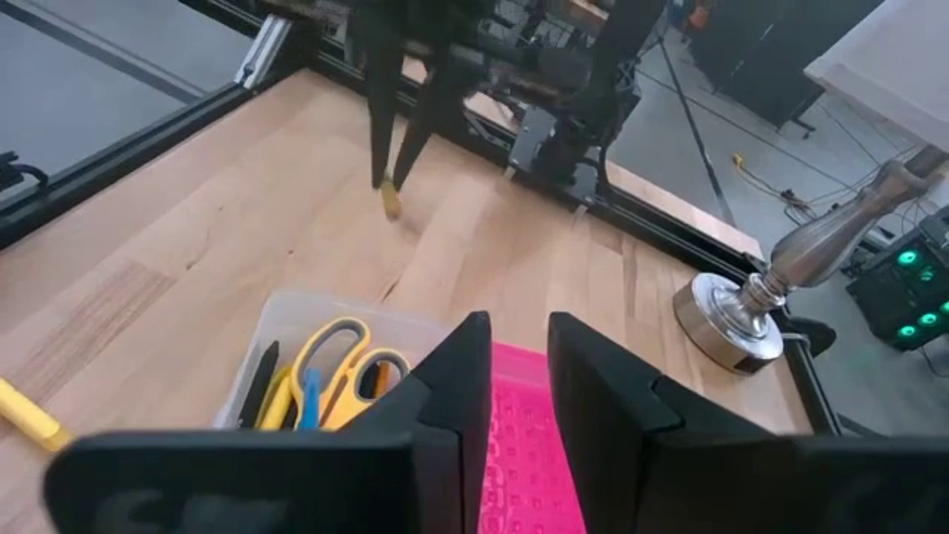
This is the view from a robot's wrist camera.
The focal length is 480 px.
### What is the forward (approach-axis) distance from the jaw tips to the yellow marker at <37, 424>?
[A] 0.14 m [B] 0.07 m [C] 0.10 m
C

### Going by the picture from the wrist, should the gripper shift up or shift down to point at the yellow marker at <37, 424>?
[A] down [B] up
A

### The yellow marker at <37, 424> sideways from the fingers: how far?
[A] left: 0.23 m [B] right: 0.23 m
A

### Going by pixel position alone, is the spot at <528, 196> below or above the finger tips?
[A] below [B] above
B

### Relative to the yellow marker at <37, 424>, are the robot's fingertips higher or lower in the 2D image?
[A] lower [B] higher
B

